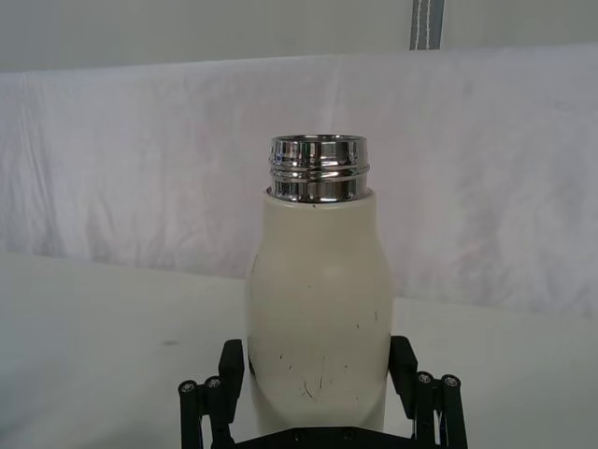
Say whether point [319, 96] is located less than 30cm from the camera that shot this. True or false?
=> false
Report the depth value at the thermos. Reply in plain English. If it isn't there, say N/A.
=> 13.5cm or so.
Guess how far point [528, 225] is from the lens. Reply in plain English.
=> Looks like 47.5cm.
